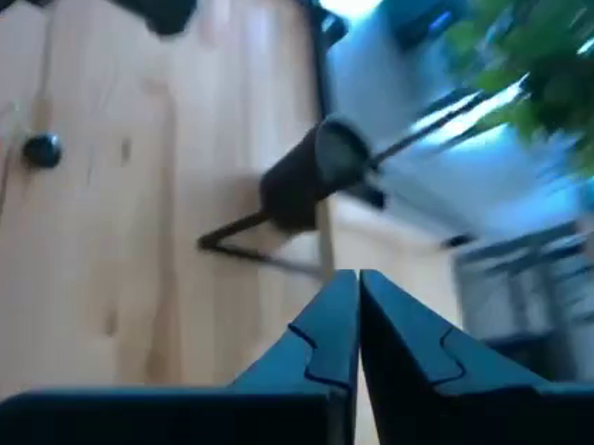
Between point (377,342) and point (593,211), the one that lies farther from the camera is point (593,211).
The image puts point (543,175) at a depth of 4.83 meters.
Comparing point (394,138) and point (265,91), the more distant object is point (394,138).
